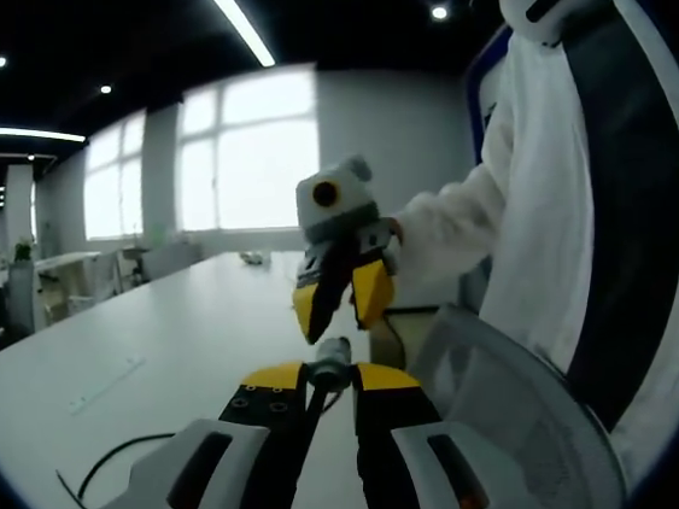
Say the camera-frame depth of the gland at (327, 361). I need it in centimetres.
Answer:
around 11.0 cm
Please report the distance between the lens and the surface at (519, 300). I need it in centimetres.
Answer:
around 21.6 cm
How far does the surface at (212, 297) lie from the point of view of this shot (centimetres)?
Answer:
around 99.4 cm
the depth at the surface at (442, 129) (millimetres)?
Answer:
around 2144 mm
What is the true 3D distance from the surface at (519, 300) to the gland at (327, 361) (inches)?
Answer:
around 8.7 in
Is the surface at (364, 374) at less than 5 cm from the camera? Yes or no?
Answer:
no
